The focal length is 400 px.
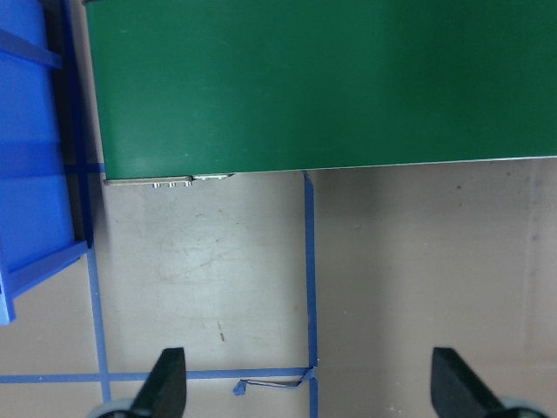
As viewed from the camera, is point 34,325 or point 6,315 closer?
point 6,315

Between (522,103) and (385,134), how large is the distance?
0.403 ft

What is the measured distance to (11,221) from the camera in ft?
1.08

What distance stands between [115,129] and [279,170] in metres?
0.15

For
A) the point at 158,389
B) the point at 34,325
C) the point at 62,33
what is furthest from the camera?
the point at 34,325

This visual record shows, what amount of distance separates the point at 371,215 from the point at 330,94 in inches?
5.77

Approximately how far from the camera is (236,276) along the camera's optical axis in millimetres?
447

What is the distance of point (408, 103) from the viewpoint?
353 mm

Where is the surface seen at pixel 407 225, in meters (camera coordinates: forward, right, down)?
(0.438, 0.138, 0.017)

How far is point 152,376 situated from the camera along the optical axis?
123 millimetres

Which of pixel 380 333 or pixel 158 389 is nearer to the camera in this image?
pixel 158 389

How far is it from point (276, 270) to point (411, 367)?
193mm

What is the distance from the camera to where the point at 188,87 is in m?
0.35

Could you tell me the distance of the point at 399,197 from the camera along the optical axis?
0.43 metres

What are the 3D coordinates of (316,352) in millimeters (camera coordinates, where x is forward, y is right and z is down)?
(460, 41, 161)

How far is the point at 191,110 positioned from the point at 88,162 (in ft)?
0.49

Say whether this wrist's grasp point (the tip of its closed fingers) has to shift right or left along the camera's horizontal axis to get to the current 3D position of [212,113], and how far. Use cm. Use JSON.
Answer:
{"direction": "left", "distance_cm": 7.2}

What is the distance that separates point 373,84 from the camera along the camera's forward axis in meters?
0.35

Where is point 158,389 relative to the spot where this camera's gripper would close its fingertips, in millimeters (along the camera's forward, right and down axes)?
(-44, -47, -6)

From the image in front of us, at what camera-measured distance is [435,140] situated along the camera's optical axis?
35.6cm

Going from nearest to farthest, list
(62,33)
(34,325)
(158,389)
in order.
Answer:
(158,389) < (62,33) < (34,325)

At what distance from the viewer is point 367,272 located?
0.45m

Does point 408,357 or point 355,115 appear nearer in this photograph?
point 355,115

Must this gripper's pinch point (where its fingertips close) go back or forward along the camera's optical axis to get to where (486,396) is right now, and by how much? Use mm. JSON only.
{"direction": "back", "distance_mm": 49}

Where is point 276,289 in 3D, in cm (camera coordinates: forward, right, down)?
(44.9, -0.5, 8.8)

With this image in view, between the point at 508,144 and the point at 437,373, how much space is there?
0.29 meters

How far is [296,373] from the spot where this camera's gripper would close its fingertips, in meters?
0.33
